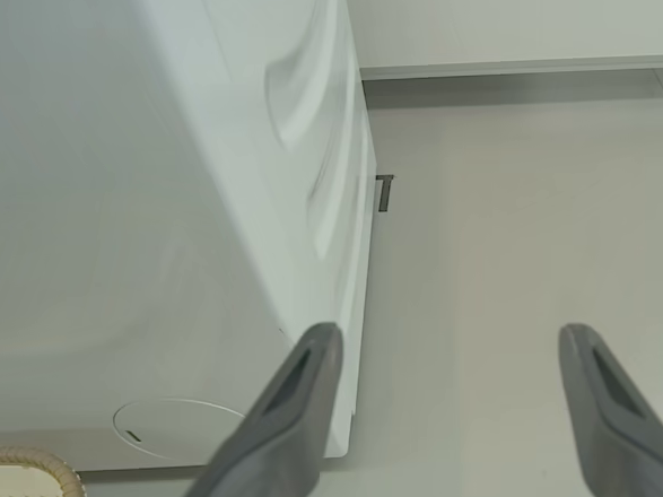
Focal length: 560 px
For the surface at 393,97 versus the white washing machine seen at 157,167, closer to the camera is the white washing machine seen at 157,167.
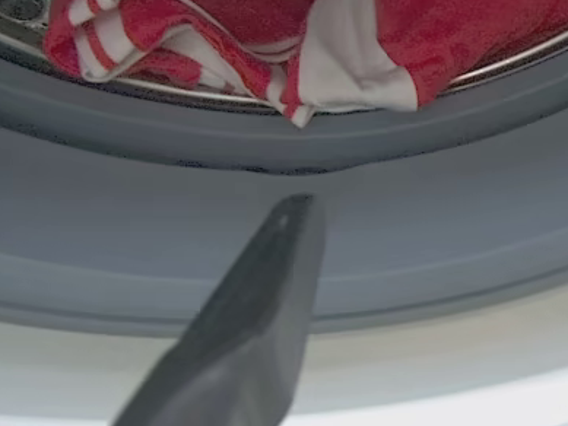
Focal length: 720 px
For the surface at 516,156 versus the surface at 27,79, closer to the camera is the surface at 516,156.
